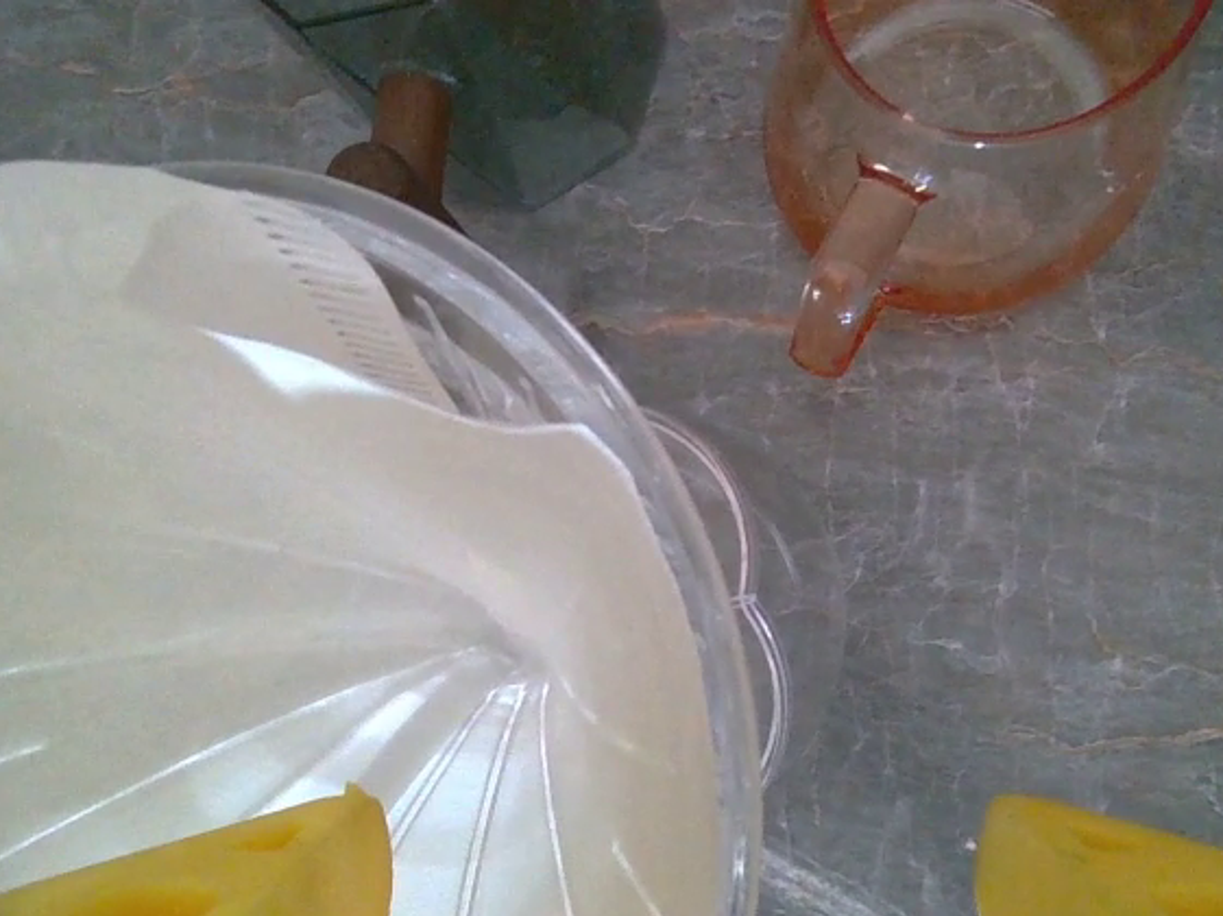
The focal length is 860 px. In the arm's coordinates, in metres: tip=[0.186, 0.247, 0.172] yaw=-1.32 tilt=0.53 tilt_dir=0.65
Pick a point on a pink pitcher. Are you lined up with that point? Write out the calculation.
Pink pitcher: pixel (955, 153)
Where the gripper would land: (802, 654)
Gap right in the picture ≈ 0.038 m
Gap up in the picture ≈ 0.107 m
Picture right, in the arm's axes = (cos(yaw), sin(yaw)) = (cos(-1.32), sin(-1.32)) = (0.248, -0.969)
Picture up, in the arm's axes = (-sin(yaw), cos(yaw)) = (0.969, 0.248)
Move = gap right × picture right + gap up × picture up = 0.038 × (0.248, -0.969) + 0.107 × (0.969, 0.248) = (0.113, -0.010) m
Goal = tip + move = (0.186, 0.247) + (0.113, -0.010) = (0.299, 0.237) m
Length of the move = √(0.113² + (-0.010)²) = 0.113 m
Lined up (within 0.02 m)? 0.113 ≥ 0.02, so no
